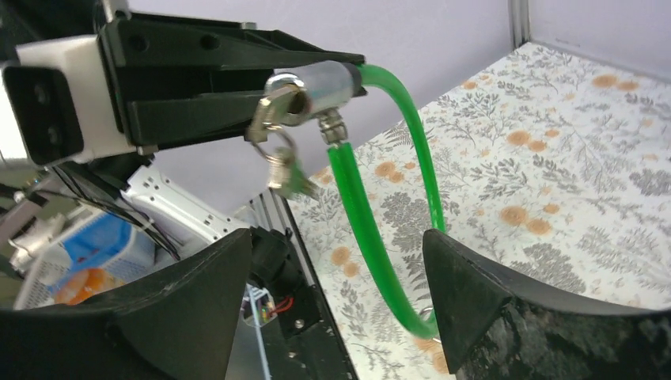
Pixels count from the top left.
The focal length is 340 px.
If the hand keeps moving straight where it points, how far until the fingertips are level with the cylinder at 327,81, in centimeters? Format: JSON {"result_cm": 4.5}
